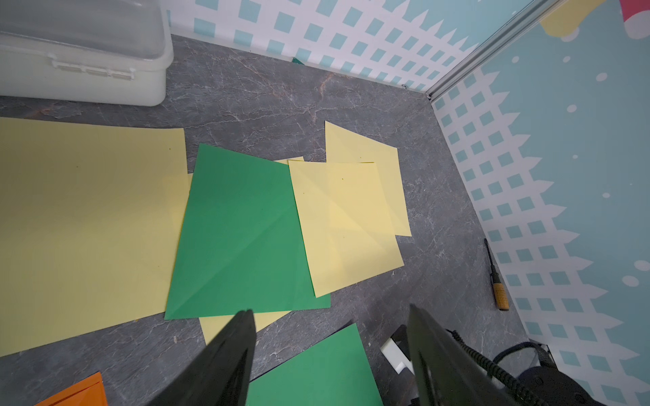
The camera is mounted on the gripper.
The distance from the surface at (299, 87) to the surface at (256, 249) is 0.285 meters.
The distance from the surface at (81, 329) to the surface at (481, 159) is 0.835 meters.
The distance from the surface at (358, 251) to the surface at (156, 360) is 0.268 meters.
